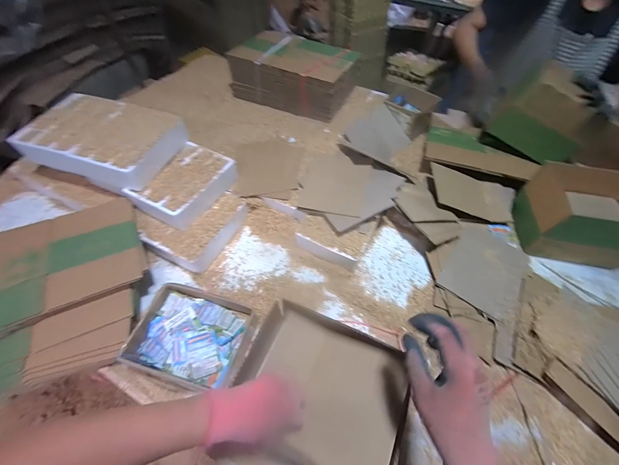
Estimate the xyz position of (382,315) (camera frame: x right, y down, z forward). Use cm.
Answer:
(17.7, 20.2, 65.8)

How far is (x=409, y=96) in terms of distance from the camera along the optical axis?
3.495ft

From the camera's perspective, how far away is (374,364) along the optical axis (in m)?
0.430

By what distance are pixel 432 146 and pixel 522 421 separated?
804 millimetres

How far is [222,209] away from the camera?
0.764m

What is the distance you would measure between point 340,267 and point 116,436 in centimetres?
53.0

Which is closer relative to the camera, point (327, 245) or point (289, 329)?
point (289, 329)

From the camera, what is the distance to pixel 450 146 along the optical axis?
94.6 cm

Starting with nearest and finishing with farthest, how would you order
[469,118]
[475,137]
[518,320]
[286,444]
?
[286,444] < [518,320] < [475,137] < [469,118]

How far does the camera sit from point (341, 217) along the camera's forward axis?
0.727 m

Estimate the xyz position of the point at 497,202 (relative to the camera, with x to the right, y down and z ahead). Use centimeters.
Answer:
(55.3, -8.9, 79.5)

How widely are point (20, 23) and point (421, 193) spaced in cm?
208.6

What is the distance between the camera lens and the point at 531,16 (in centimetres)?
85.6

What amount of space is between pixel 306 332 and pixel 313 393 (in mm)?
92

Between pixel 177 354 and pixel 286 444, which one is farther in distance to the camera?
pixel 177 354

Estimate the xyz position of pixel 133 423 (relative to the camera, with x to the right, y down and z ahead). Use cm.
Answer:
(-20.6, 22.4, 31.7)

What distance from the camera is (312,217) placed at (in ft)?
2.429

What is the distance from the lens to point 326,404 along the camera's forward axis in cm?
42.0

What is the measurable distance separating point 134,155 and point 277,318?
587 mm

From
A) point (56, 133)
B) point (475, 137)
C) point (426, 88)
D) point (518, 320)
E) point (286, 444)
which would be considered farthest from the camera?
point (426, 88)

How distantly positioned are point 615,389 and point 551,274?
30.2cm

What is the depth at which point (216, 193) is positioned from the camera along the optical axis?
30.66 inches
